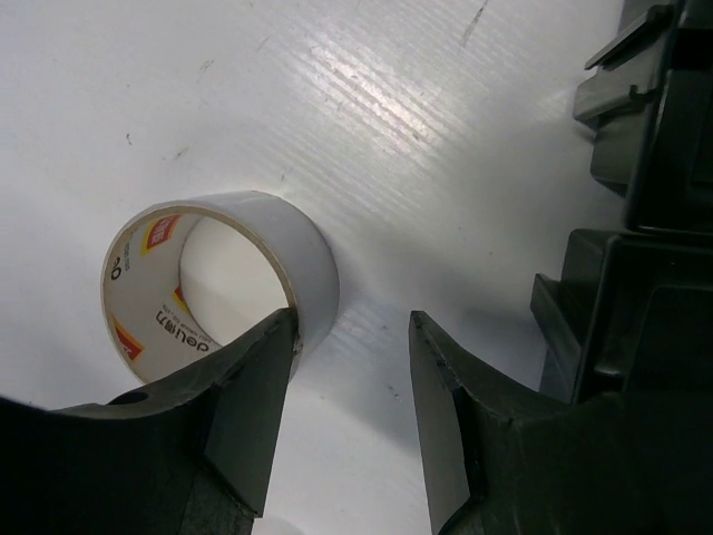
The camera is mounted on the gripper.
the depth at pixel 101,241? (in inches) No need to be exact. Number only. 8
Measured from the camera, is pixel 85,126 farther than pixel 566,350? Yes.
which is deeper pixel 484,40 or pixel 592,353 pixel 484,40
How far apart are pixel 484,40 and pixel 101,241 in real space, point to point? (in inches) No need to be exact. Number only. 8
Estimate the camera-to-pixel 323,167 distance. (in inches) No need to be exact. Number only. 7
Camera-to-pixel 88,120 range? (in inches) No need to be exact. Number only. 8
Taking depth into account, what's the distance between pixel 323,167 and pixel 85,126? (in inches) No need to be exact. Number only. 5
